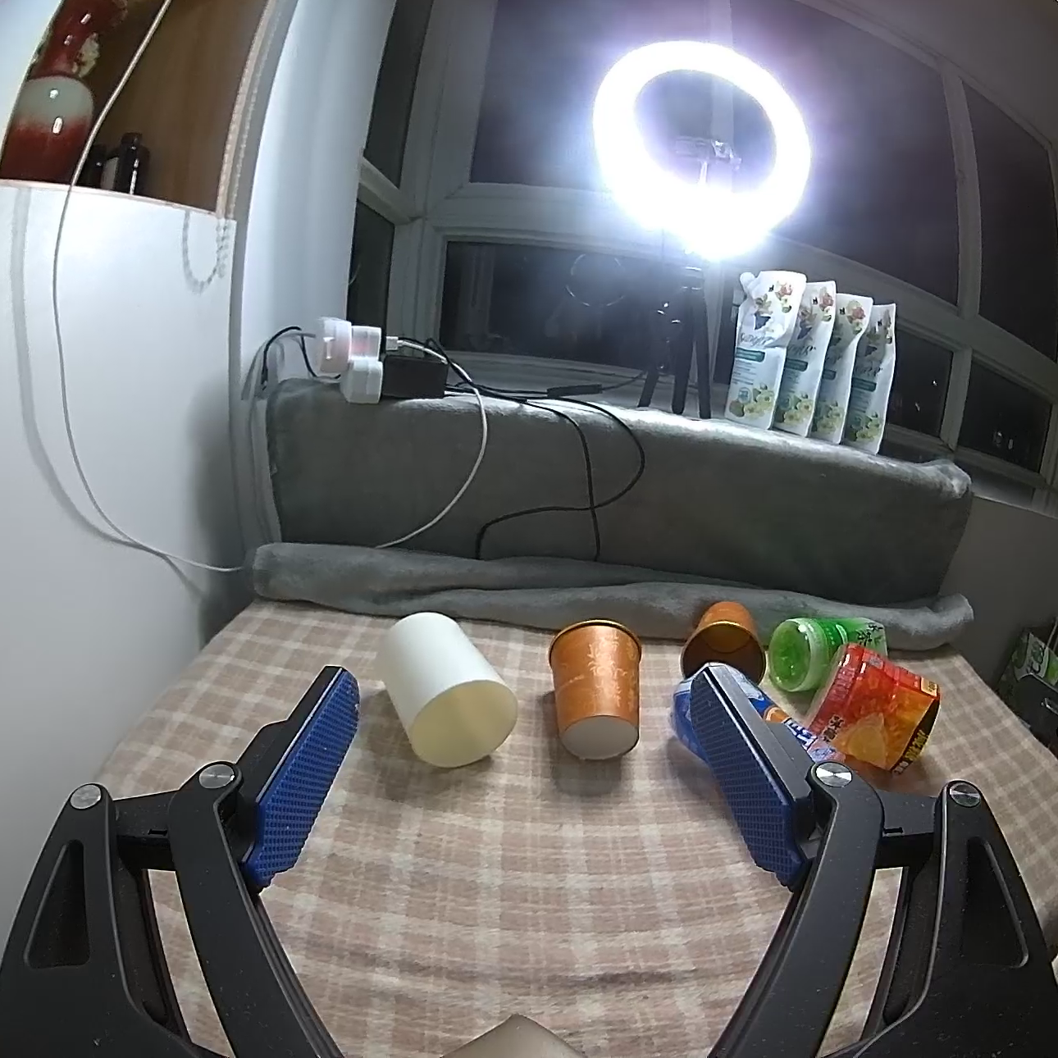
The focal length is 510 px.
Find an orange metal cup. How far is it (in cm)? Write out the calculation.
Position in the image: (591, 656)
Opposite edges: (554, 690), (639, 690)
Apparent span = 639 - 554 = 85 px
True span ≈ 5.8 cm
Distance from the camera = focal length · true span / apparent span = 510 · 5.8 / 85 = 34.8 cm
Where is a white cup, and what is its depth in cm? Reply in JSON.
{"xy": [454, 708], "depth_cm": 28.8}
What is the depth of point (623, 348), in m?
1.182
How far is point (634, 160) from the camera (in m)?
0.432
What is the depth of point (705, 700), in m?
0.106
